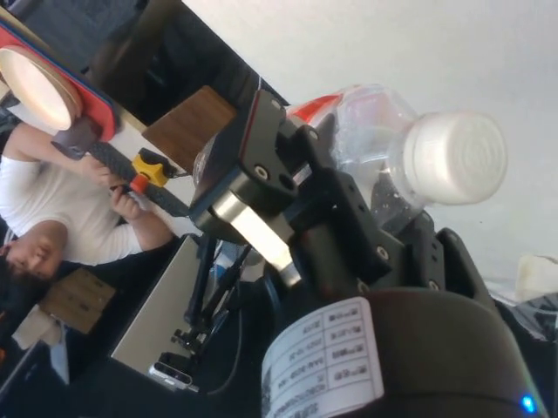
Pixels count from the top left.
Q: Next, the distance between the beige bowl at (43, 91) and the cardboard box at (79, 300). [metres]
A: ~2.525 m
